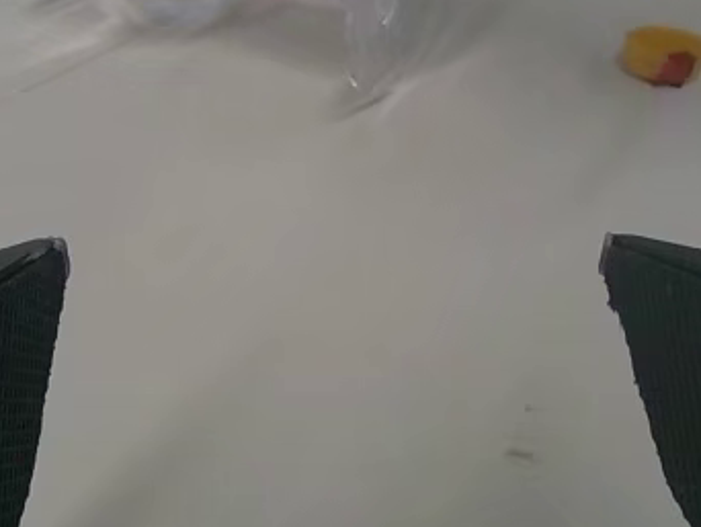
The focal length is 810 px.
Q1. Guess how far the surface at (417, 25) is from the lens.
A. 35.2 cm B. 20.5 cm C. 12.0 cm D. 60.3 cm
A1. A

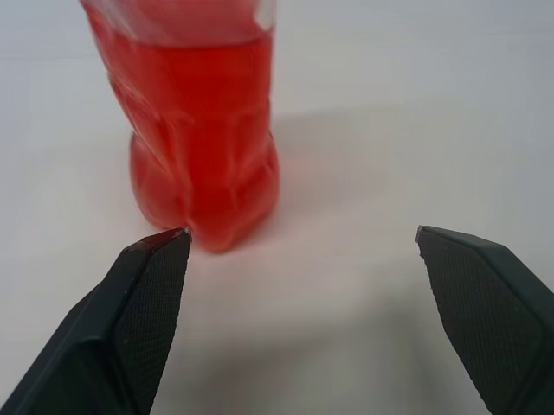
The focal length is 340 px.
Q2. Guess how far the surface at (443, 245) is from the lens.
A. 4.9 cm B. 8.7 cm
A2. B

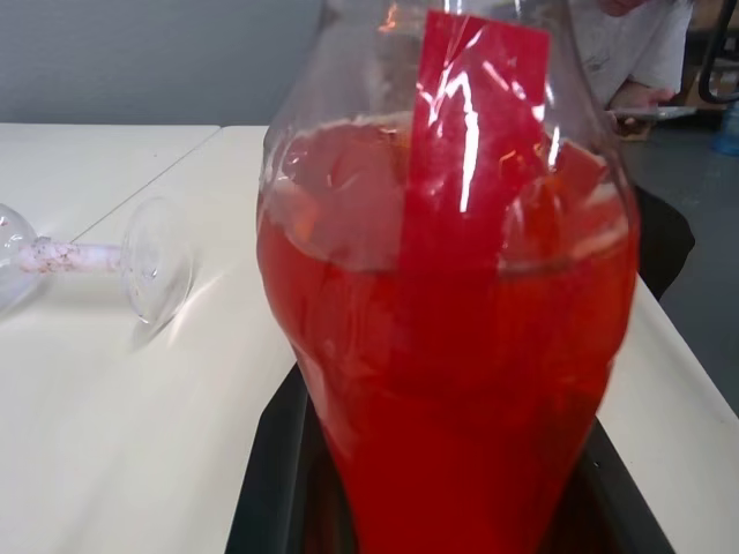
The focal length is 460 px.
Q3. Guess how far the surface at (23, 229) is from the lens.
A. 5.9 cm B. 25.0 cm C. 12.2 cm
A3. B

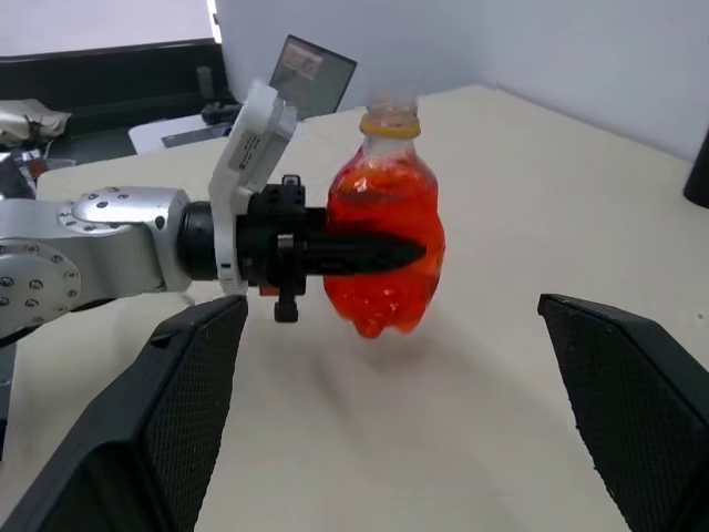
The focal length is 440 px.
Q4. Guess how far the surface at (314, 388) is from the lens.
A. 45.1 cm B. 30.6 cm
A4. B

